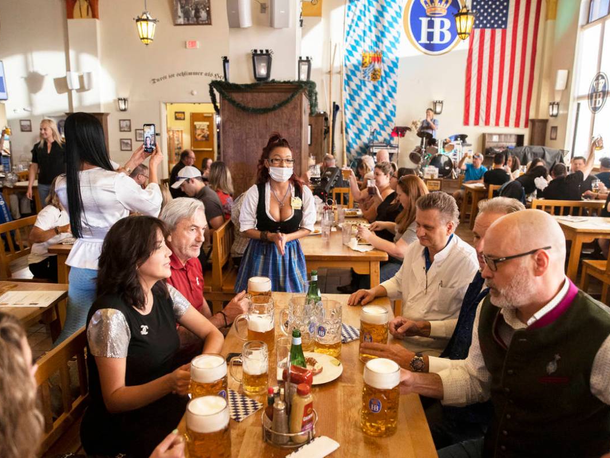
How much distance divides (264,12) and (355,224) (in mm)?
2475

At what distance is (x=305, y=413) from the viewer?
121 cm

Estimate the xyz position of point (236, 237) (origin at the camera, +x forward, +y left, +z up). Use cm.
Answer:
(400, 60, -8)

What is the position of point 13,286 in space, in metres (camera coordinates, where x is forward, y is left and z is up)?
(2.61, 1.66, -0.33)

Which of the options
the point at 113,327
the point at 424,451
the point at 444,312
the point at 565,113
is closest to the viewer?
the point at 424,451

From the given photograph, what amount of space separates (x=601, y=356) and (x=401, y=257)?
2.18 metres

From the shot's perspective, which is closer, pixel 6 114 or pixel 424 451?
pixel 424 451

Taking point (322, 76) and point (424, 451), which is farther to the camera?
point (322, 76)

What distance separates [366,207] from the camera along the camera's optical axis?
17.1ft

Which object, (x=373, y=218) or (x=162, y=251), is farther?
(x=373, y=218)

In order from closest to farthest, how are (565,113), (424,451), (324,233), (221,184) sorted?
(424,451) → (324,233) → (221,184) → (565,113)

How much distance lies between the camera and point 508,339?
1494mm

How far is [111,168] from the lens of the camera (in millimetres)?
2482

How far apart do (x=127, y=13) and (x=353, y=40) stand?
19.0 feet

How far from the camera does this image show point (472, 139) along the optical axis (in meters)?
12.6

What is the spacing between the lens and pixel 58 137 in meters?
5.90

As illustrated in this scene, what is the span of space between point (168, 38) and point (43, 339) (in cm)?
970

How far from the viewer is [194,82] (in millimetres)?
11697

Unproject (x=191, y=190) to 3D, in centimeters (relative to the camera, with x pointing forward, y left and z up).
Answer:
(434, 108, 37)

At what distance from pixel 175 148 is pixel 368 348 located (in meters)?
12.8

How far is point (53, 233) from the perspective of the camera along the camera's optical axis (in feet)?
11.3

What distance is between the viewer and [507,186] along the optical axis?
6522 mm

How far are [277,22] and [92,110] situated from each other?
28.8ft
